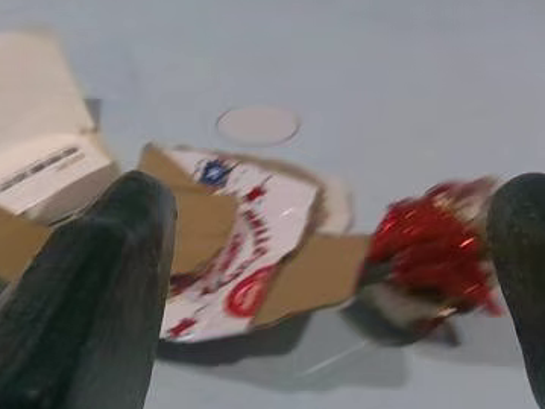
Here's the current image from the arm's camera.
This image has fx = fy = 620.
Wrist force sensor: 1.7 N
**How much distance separates the camera from the point at (434,215), in cm?**
24.2 centimeters

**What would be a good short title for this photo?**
Scraps between gripper fingers

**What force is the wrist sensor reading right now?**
The wrist force sensor reads 1.7 N.

**Which one is deeper in the image, the point at (380,350) or the point at (123,183)?**
The point at (380,350)

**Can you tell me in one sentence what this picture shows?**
Two dark gripper fingers frame torn-looking cardboard, a shiny red crinkled item and a white box on a pale surface.

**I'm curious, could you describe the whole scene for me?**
A pale bluish-grey surface holds pieces of brown cardboard, a white printed piece with red and blue markings, and a shiny red crumpled bundle. An open white box sits at the left, and a pale round shape lies farther back. Dark gripper fingers show at both sides, and the view is slightly blurry.

**Compare the depth of the red wrapper at (437,248) and the point at (302,213). Which is farther?**
The point at (302,213)

